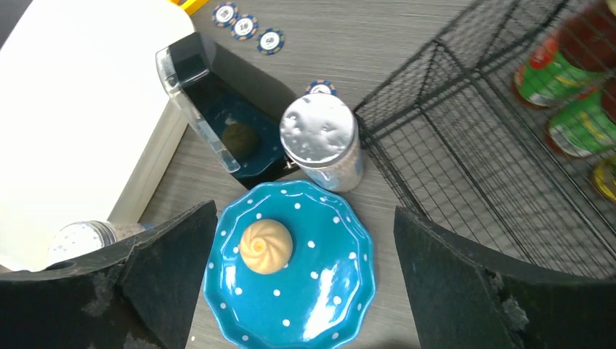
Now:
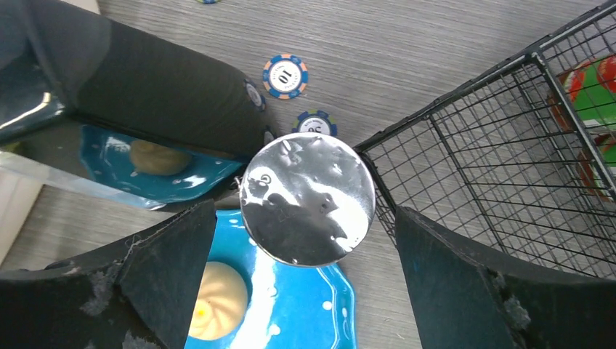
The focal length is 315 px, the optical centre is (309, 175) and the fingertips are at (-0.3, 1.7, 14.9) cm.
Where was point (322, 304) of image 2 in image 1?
[348, 254]
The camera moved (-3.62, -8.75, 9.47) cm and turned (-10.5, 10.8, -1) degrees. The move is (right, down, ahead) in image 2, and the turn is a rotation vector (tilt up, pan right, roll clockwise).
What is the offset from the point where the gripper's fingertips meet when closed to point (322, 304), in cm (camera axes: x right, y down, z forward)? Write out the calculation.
Same point in image 1: (348, 254)
Lens distortion: small
With the camera's turn undone = (348, 254) rotated by (10.5, -10.8, 1) degrees = (287, 194)
Parallax in y = 194 − 304 = -110 px
Pixels from centre = 194 − 175 = 19 px
Depth = (focal length × move down − pixels from centre × move ahead) / parallax = (315 × (-8.75) − 19 × 9.47) / (-110) = (-2756.25 − 179.93) / (-110) = -2936.18 / (-110) = 26.7 cm
Right of the camera = (x − centre x) × depth / focal length = (322 − 309) × 26.7 / 315 = 1.1 cm
Down from the camera = (y − centre y) × depth / focal length = (304 − 175) × 26.7 / 315 = 10.9 cm
From the fingertips = (right, down, depth) − fingertips = (1.1, 10.9, 26.7) − (-0.3, 1.7, 14.9) = (1.4, 9.2, 11.8) cm
Between the fingers? no
